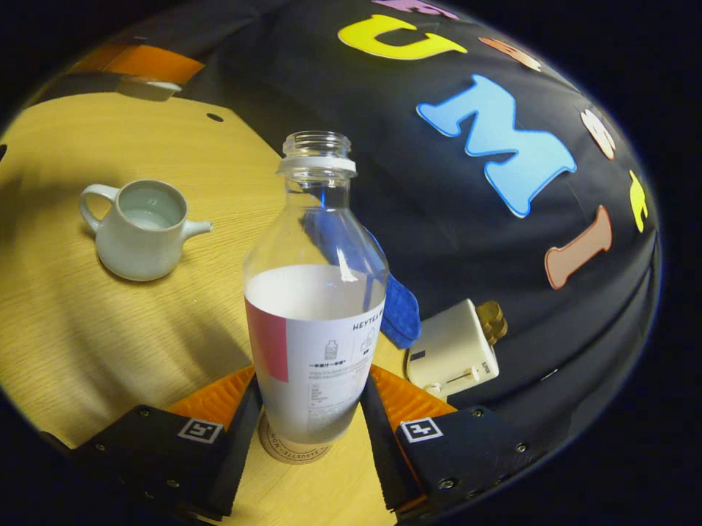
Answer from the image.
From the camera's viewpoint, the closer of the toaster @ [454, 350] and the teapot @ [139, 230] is the teapot.
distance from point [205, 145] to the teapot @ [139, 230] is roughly thirty-six centimetres
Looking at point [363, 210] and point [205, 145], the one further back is point [363, 210].
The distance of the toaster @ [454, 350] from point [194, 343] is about thirty-five centimetres.
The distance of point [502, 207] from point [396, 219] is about twenty-five centimetres.
